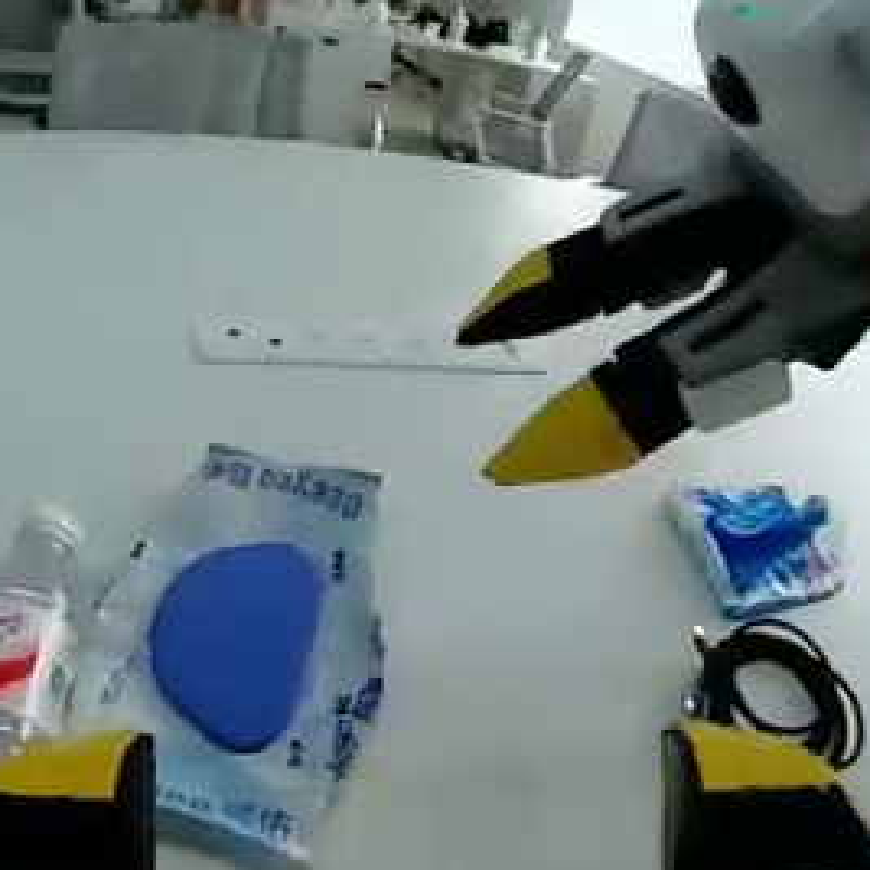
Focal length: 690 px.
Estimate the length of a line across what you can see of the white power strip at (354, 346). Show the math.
Real size ≈ 27.4 cm
Edges: (196, 341), (528, 353)
Size in pixels = √((528 - 196)² + (353 - 341)²) = 332 px
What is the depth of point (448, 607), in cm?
35.0
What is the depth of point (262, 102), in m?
1.033
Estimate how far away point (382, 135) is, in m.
4.124
